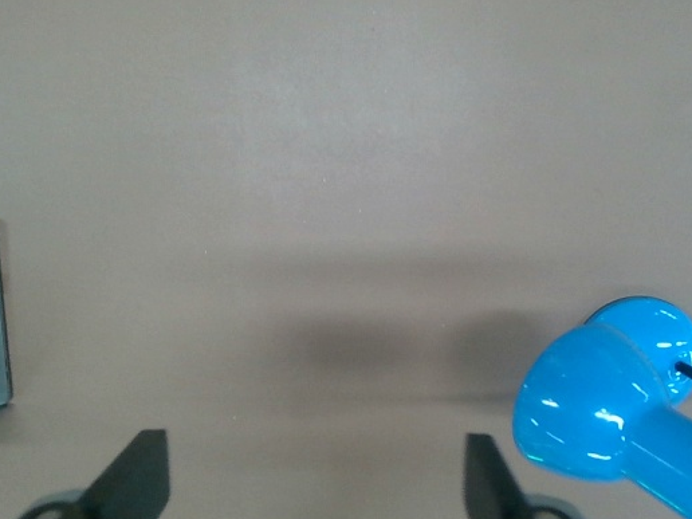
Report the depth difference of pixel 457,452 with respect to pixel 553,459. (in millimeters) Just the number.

240

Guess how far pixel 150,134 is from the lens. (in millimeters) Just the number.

539

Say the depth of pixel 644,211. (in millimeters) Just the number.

538

